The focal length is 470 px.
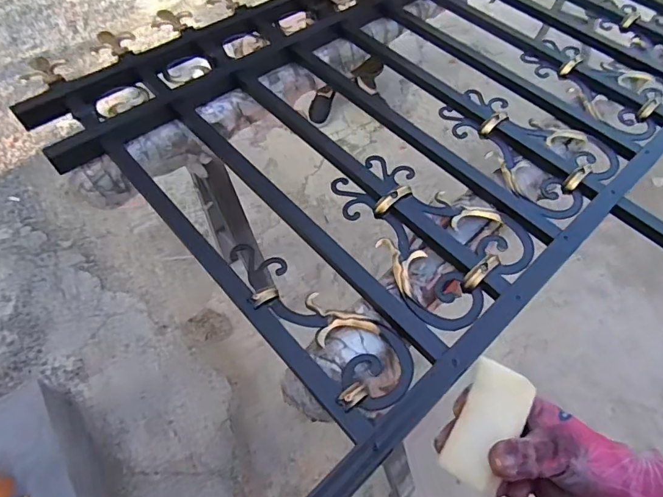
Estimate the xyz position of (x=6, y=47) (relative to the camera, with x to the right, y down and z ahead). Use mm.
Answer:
(-1375, -875, 2137)

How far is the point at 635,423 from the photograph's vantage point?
1211 millimetres

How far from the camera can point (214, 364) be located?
1.365 m

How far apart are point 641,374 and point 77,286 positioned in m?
1.642

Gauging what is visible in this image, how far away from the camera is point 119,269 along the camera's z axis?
1514 mm

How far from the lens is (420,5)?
1075 millimetres

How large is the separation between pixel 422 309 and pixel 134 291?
3.583 feet

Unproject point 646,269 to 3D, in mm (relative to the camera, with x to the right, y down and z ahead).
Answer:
(1000, 66, 1374)

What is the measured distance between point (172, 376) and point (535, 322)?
1.038 m

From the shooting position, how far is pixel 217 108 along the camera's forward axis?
2.965ft

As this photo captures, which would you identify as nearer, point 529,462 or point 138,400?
point 529,462

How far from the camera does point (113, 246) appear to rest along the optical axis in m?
1.554

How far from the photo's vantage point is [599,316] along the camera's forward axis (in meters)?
1.339

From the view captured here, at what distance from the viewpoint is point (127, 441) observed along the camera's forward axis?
126.0 centimetres

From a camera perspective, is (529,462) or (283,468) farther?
(283,468)

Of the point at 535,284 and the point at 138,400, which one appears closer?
the point at 535,284

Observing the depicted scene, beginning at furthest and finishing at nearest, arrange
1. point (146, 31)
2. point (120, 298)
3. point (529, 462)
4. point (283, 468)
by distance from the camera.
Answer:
point (120, 298) > point (283, 468) > point (146, 31) > point (529, 462)

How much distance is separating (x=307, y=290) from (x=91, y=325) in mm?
600

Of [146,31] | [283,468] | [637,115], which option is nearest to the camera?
[637,115]

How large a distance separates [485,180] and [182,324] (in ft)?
3.335

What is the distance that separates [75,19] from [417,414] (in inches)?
97.07

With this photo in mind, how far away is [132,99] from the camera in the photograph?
895 mm

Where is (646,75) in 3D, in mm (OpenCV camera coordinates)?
(657, -360, 873)
